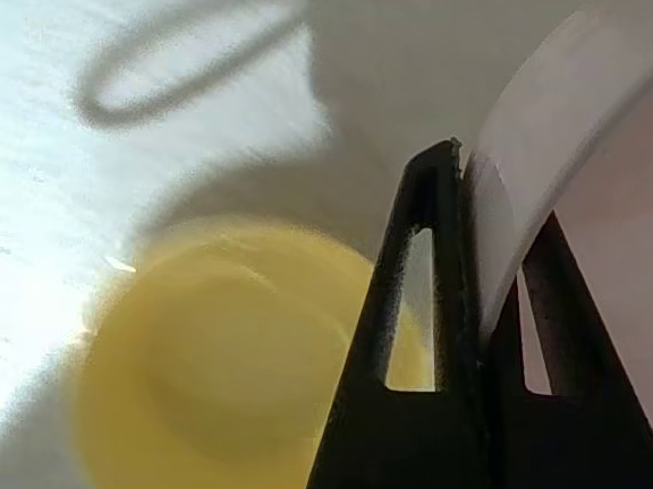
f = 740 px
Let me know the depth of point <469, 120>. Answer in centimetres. Depth: 29.8 centimetres.
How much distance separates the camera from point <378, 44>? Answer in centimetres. Looks like 29.2 centimetres.
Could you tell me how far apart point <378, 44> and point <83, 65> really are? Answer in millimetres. About 115 millimetres, straight-line.
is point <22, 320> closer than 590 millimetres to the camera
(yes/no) Yes.
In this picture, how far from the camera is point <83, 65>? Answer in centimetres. Around 29.1 centimetres.
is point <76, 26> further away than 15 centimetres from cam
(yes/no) Yes.
